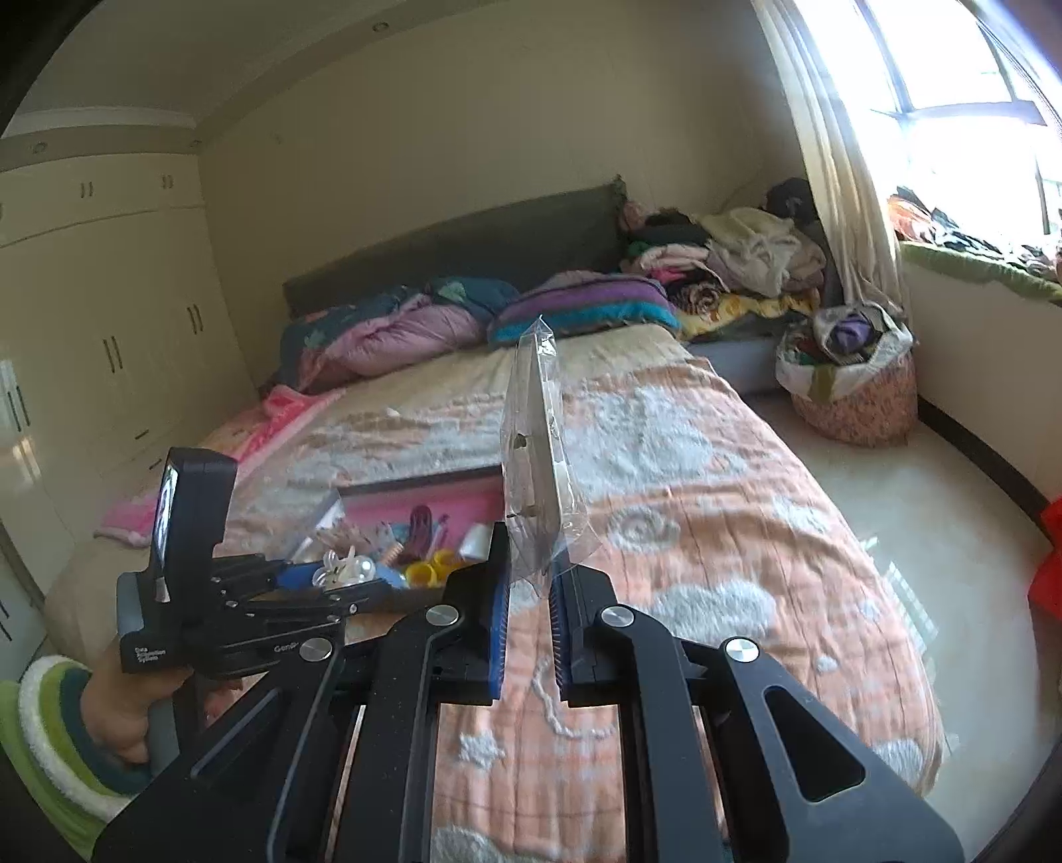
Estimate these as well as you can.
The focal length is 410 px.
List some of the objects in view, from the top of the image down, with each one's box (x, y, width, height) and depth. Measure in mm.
- folded clothes pile: [620, 201, 207, 138]; 1490 mm
- pink quilt: [299, 295, 187, 97]; 1480 mm
- pink quilt: [219, 360, 723, 503]; 379 mm
- pink storage box: [270, 465, 235, 148]; 549 mm
- yellow tape roll: [404, 561, 36, 27]; 401 mm

